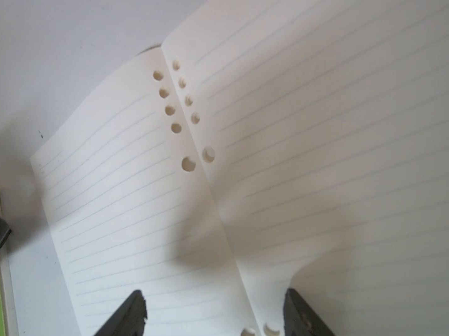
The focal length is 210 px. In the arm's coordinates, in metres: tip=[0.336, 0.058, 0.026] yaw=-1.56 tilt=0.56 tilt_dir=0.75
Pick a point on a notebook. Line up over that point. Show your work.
Notebook: at (288, 150)
Where the gripper would land: (224, 281)
Gap right in the picture ~ 0.032 m
Gap up in the picture ~ 0.066 m
Picture right, in the arm's axes = (cos(yaw), sin(yaw)) = (cos(-1.56), sin(-1.56)) = (0.011, -1.000)
Picture up, in the arm's axes = (-sin(yaw), cos(yaw)) = (1.000, 0.011)
Move = gap right * picture right + gap up * picture up = 0.032 * (0.011, -1.000) + 0.066 * (1.000, 0.011) = (0.066, -0.031) m
Target = tip + move = (0.336, 0.058) + (0.066, -0.031) = (0.402, 0.027) m
Length of the move = sqrt(0.066**2 + (-0.031)**2) = 0.073 m
Lined up to begin with (within 0.02 m)? 0.073 >= 0.02, so no
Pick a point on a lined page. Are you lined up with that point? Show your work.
Lined page: at (136, 229)
Where the gripper would land: (224, 281)
Gap right in the picture ~ -0.058 m
Gap up in the picture ~ 0.023 m
Picture right, in the arm's axes = (cos(yaw), sin(yaw)) = (cos(-1.56), sin(-1.56)) = (0.011, -1.000)
Picture up, in the arm's axes = (-sin(yaw), cos(yaw)) = (1.000, 0.011)
Move = gap right * picture right + gap up * picture up = -0.058 * (0.011, -1.000) + 0.023 * (1.000, 0.011) = (0.022, 0.058) m
Target = tip + move = (0.336, 0.058) + (0.022, 0.058) = (0.358, 0.116) m
Length of the move = sqrt(0.022**2 + 0.058**2) = 0.062 m
Lined up (within 0.02 m)? 0.062 >= 0.02, so no
